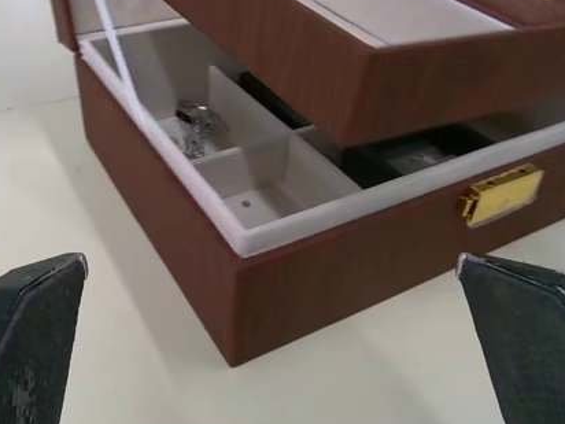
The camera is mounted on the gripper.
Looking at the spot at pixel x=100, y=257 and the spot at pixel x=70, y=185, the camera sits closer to the spot at pixel x=100, y=257.
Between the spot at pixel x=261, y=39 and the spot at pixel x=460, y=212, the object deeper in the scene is the spot at pixel x=460, y=212.
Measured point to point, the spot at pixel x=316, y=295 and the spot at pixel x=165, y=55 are 15.7 centimeters apart.
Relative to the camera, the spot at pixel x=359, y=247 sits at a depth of 18.2 centimeters.
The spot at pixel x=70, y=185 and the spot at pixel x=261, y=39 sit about 13.7 centimeters from each other.
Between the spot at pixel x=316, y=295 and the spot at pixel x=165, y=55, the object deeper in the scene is the spot at pixel x=165, y=55.
